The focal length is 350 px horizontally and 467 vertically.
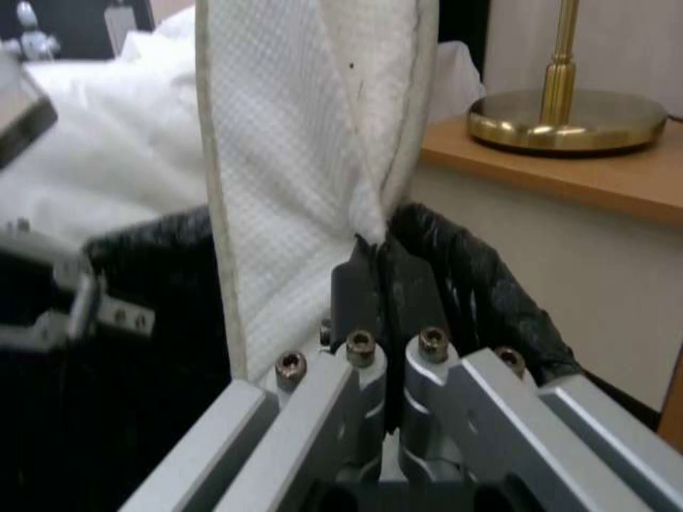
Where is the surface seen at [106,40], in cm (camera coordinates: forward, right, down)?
(279.1, -192.3, -131.9)

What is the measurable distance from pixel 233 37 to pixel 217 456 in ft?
0.44

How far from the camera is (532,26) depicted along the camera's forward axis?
71.7 centimetres

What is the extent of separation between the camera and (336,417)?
76mm

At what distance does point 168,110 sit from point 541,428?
1.353 ft

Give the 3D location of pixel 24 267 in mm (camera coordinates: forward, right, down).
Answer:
(161, -149, 3)

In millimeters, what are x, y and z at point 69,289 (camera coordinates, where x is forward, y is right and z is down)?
(172, -137, 12)

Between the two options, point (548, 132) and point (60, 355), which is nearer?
point (60, 355)

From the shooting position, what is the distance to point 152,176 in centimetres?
38.2

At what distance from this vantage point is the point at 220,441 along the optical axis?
68 mm

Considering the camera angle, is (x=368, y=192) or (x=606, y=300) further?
(x=606, y=300)

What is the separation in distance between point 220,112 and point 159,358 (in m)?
0.12

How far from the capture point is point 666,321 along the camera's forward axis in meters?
0.32

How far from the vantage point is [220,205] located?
6.10 inches

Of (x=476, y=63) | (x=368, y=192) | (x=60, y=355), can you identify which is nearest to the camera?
(x=368, y=192)

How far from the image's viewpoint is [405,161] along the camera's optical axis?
0.15 m

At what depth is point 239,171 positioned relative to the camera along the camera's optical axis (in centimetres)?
15.6

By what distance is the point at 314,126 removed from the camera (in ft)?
0.47

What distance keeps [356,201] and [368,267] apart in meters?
0.03

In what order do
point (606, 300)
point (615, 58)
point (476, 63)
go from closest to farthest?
point (606, 300)
point (615, 58)
point (476, 63)

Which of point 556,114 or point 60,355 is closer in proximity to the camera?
point 60,355

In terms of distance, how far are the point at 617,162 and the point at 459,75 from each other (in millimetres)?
462

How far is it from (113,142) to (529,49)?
0.77 metres
